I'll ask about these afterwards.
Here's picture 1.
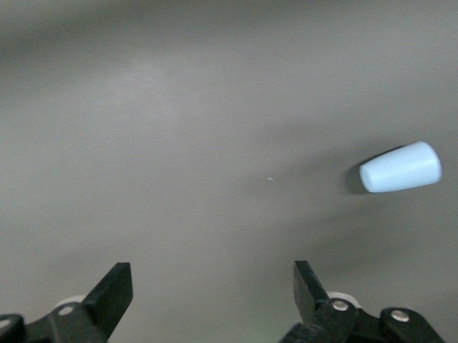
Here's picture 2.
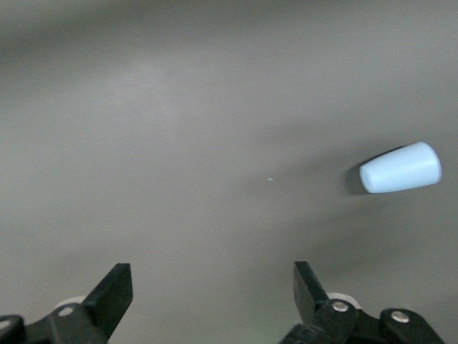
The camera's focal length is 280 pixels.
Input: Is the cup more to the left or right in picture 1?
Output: Right
